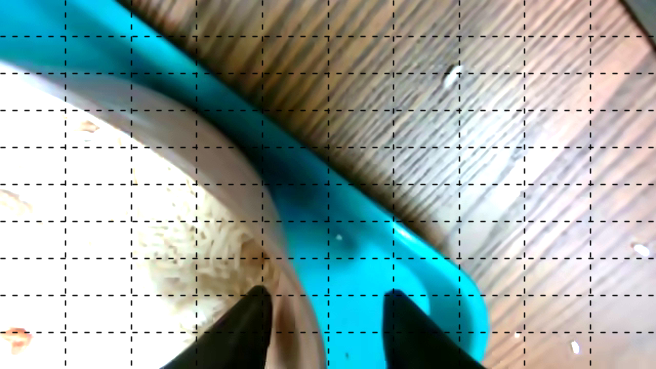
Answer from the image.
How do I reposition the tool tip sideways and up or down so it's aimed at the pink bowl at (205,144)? 2.9 cm to the left and 4.6 cm up, roughly.
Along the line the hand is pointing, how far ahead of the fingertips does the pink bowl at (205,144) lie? 0.6 cm.
